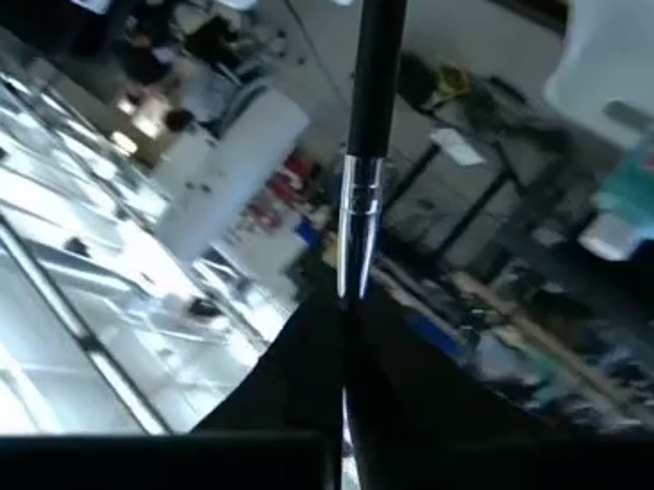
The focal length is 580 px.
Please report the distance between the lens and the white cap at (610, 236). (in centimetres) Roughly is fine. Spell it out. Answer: Thirty-eight centimetres
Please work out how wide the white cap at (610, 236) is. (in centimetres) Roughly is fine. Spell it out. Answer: Three centimetres
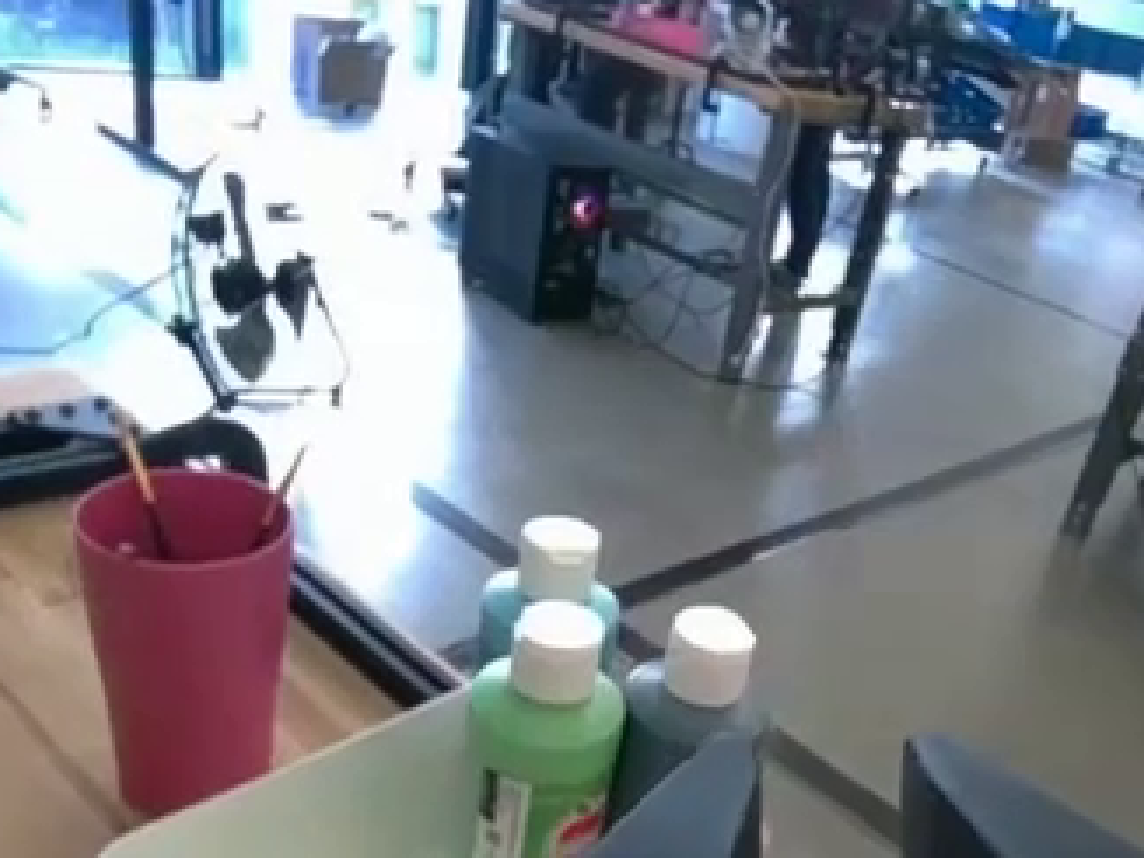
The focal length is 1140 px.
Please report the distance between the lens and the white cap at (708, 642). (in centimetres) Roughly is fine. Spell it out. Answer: Thirty-six centimetres
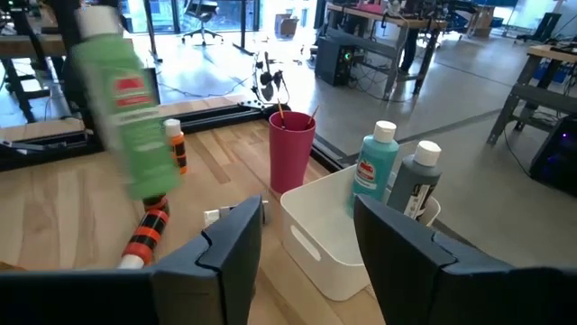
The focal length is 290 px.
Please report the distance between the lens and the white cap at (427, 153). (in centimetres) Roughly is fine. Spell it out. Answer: Thirty-five centimetres
